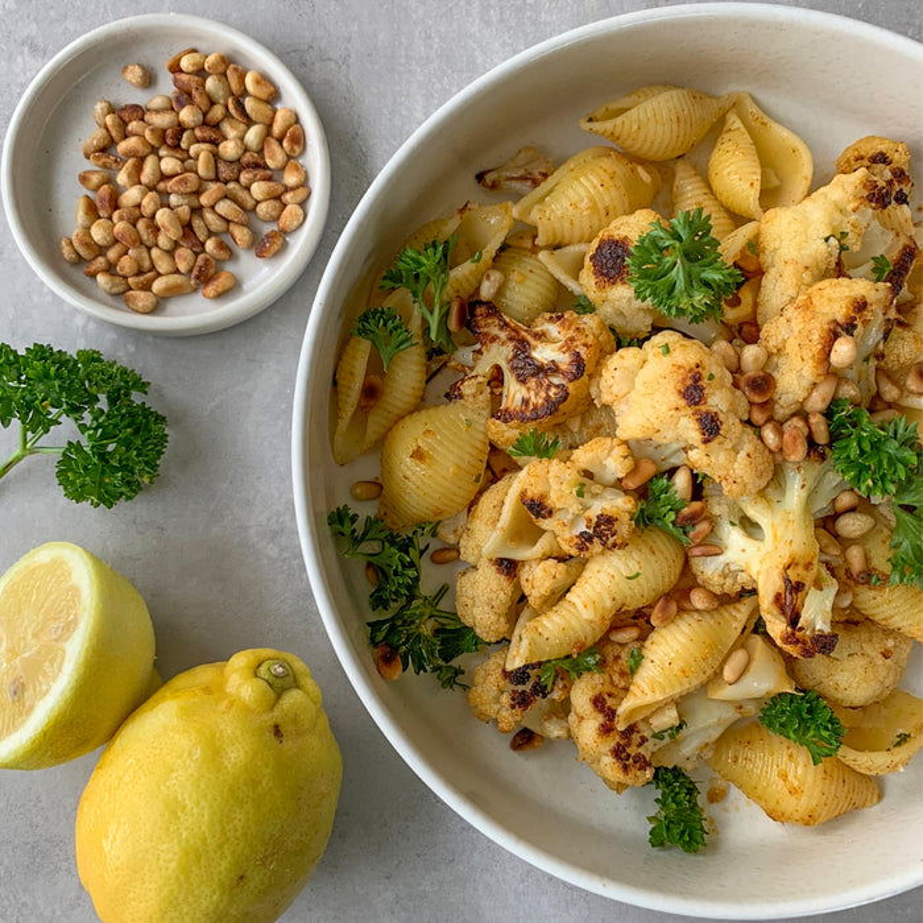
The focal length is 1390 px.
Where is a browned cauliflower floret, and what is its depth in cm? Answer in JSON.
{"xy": [686, 410], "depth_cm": 35.9}
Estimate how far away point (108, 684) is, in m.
0.390
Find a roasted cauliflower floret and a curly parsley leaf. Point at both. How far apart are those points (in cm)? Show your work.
Roasted cauliflower floret: at (778, 554), depth ≈ 36.1 cm
Curly parsley leaf: at (427, 637), depth ≈ 40.0 cm
Offset across the image ≈ 9.6 cm
Depth offset = 40.0 − 36.1 = 3.9 cm
Distance = √(offset across the image² + depth offset²) = √(9.6² + 3.9²) = 10.4 cm
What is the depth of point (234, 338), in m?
0.431
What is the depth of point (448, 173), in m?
0.408
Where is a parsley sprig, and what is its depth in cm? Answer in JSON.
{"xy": [405, 597], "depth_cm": 40.1}
